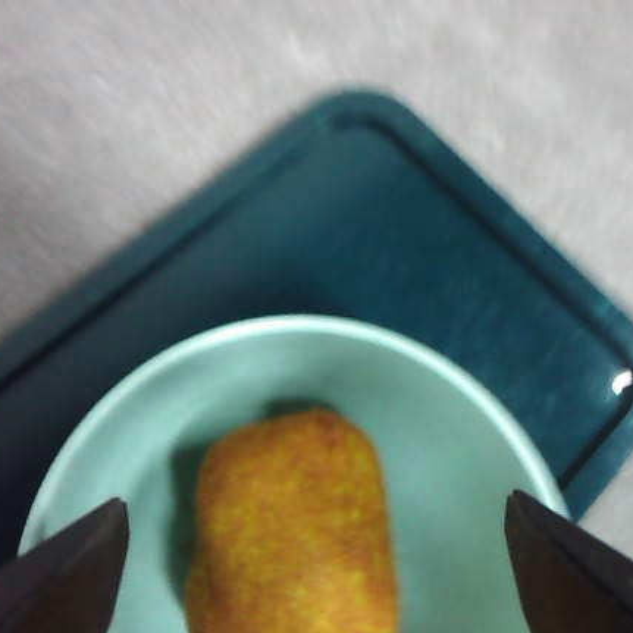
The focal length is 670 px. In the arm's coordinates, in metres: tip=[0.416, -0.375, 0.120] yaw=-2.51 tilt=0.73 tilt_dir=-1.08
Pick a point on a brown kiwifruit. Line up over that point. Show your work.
Brown kiwifruit: at (295, 554)
Going straight down, the gripper lands at: (305, 535)
Offset right in the picture ≈ -0.003 m
Offset up in the picture ≈ -0.004 m
Picture right, in the arm's axes = (cos(yaw), sin(yaw)) = (cos(-2.51), sin(-2.51)) = (-0.807, -0.590)
Picture up, in the arm's axes = (-sin(yaw), cos(yaw)) = (0.590, -0.807)
Move = offset right × picture right + offset up × picture up = -0.003 × (-0.807, -0.590) + (-0.004) × (0.590, -0.807) = (0.000, 0.005) m
Target = tip + move = (0.416, -0.375) + (0.000, 0.005) = (0.416, -0.370) m
Length of the move = √(0.000² + 0.005²) = 0.005 m
Already lined up (within 0.02 m)? 0.005 < 0.02, so yes
